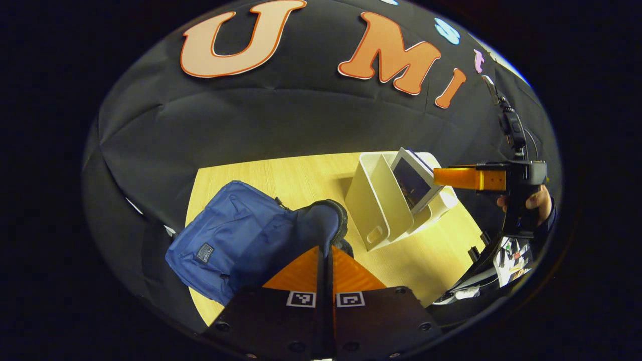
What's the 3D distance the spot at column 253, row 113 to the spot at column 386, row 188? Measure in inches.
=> about 18.6 inches
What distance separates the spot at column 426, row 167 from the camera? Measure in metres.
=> about 0.330 metres
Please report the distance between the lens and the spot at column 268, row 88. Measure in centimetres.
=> about 35.3 centimetres
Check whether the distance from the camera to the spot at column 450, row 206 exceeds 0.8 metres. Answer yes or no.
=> no
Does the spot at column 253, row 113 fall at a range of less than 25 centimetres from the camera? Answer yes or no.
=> no
